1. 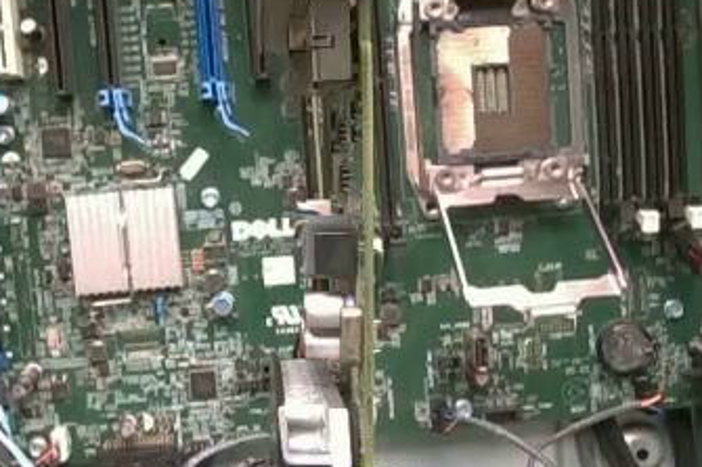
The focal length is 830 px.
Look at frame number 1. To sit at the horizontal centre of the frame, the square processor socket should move left.
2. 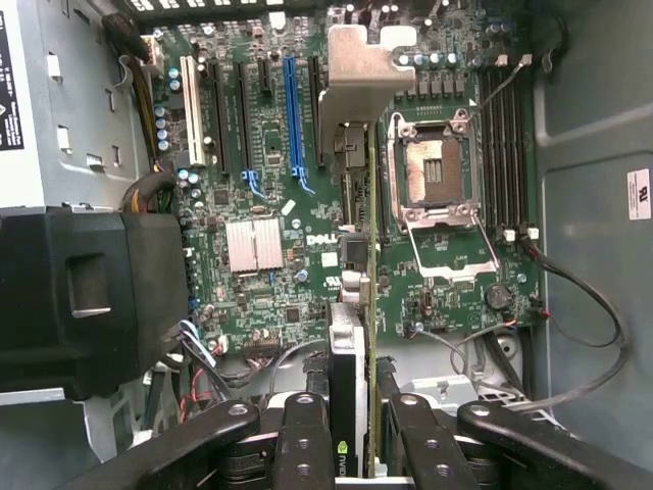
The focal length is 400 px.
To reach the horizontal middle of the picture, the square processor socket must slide left.
